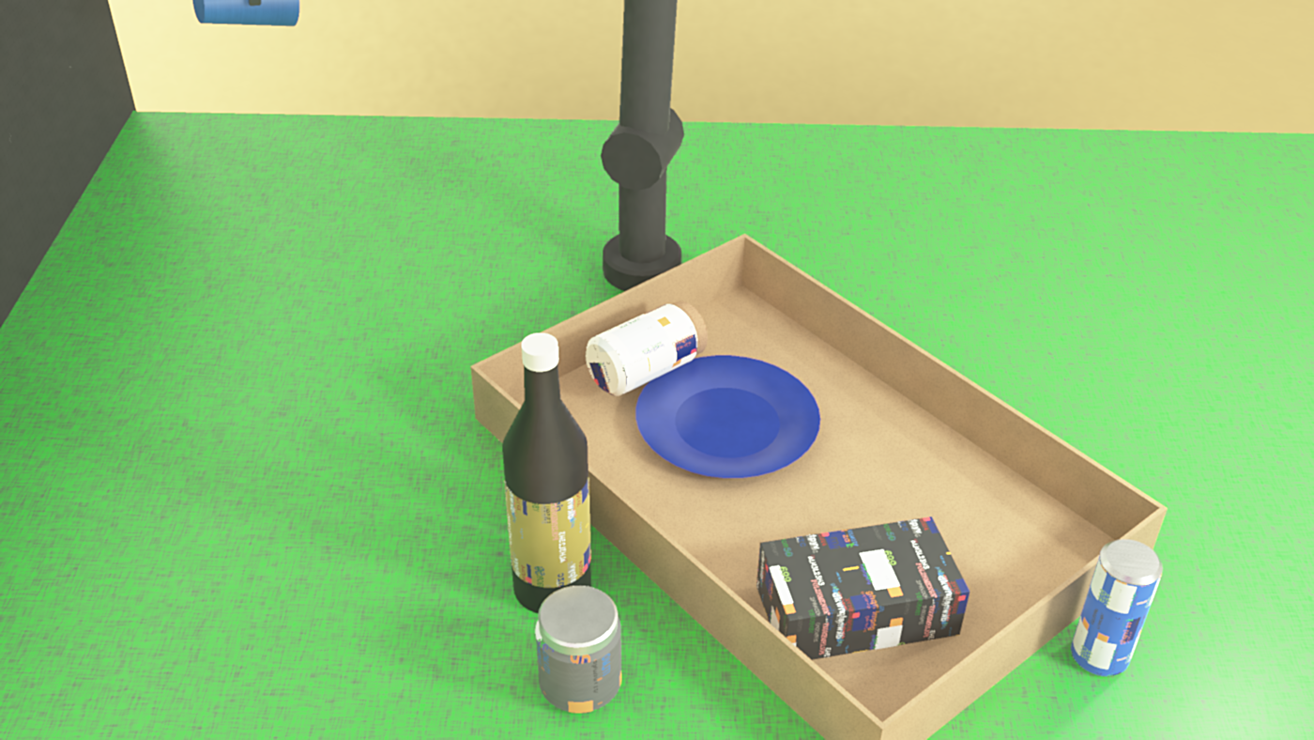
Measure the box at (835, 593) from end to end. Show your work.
True span: about 18.4 cm
Edge pixels: (763, 604), (961, 574)
Span in the image = sqrt((961 - 763)^2 + (604 - 574)^2) = 200 px
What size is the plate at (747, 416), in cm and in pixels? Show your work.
True span: about 20.1 cm
Edge pixels: (635, 416), (819, 416)
Span in the image = 819 - 635 = 184 px
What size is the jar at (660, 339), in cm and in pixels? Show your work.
True span: about 14.1 cm
Edge pixels: (590, 374), (702, 319)
Span in the image = sqrt((702 - 590)^2 + (374 - 319)^2) = 125 px
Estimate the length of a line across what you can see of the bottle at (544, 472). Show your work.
True span: about 7.3 cm
Edge pixels: (504, 475), (588, 470)
Span in the image = sqrt((588 - 504)^2 + (475 - 470)^2) = 84 px
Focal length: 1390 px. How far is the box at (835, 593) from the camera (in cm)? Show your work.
Distance = focal length * true span / span in the image = 1390 * 18.4 / 200 = 127.9 cm
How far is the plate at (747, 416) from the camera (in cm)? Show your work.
Distance = focal length * true span / span in the image = 1390 * 20.1 / 184 = 151.8 cm
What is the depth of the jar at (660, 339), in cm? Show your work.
Distance = focal length * true span / span in the image = 1390 * 14.1 / 125 = 156.8 cm
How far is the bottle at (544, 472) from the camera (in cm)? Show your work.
Distance = focal length * true span / span in the image = 1390 * 7.3 / 84 = 120.8 cm
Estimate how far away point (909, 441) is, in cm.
151.6
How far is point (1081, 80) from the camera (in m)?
3.854
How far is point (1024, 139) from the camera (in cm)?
202.0
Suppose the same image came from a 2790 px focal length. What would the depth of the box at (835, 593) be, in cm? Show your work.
Distance = focal length * true span / span in the image = 2790 * 18.4 / 200 = 256.7 cm
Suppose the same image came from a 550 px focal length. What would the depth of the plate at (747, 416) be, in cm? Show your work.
Distance = focal length * true span / span in the image = 550 * 20.1 / 184 = 60.1 cm
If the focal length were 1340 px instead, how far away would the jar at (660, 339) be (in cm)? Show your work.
Distance = focal length * true span / span in the image = 1340 * 14.1 / 125 = 151.2 cm
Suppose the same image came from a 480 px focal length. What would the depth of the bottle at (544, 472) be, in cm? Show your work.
Distance = focal length * true span / span in the image = 480 * 7.3 / 84 = 41.7 cm
